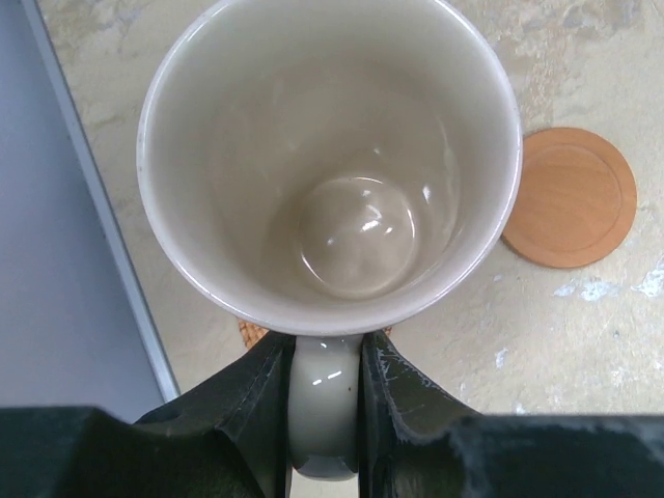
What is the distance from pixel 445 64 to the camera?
121 millimetres

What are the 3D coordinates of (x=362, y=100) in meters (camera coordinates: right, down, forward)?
(0.010, -0.050, 0.151)

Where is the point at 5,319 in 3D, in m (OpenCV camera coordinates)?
(-0.189, 0.041, 0.265)

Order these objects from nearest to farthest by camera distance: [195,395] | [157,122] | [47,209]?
[195,395]
[157,122]
[47,209]

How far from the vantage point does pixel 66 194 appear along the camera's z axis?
352 mm

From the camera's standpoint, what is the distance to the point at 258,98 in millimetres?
142

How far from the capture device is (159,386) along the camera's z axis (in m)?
0.359

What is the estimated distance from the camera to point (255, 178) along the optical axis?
158 millimetres

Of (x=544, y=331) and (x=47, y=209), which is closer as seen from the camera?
(x=544, y=331)

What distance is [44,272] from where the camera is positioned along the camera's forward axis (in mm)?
304

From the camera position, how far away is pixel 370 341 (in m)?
0.116

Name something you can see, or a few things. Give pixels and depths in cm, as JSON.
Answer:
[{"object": "grey side wall", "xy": [0, 209], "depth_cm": 29.2}, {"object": "cream cup", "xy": [327, 155], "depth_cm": 17.1}]

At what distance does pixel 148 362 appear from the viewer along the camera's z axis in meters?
0.361

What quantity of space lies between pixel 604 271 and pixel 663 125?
10.1 centimetres

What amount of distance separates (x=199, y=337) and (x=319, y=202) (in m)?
0.184

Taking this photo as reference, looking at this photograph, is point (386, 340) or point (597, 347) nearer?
point (386, 340)

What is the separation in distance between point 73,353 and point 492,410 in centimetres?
27.9
